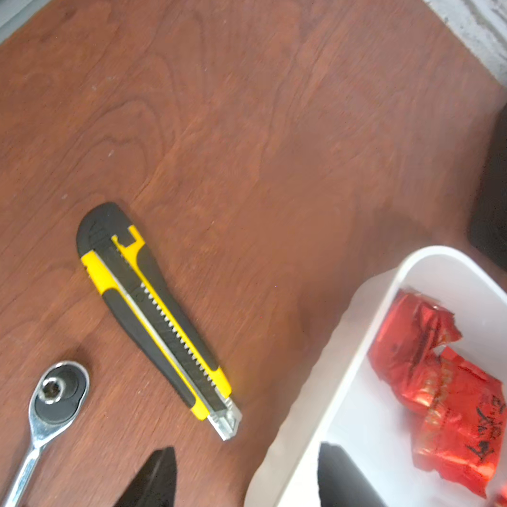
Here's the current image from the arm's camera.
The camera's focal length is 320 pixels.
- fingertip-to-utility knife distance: 0.13 meters
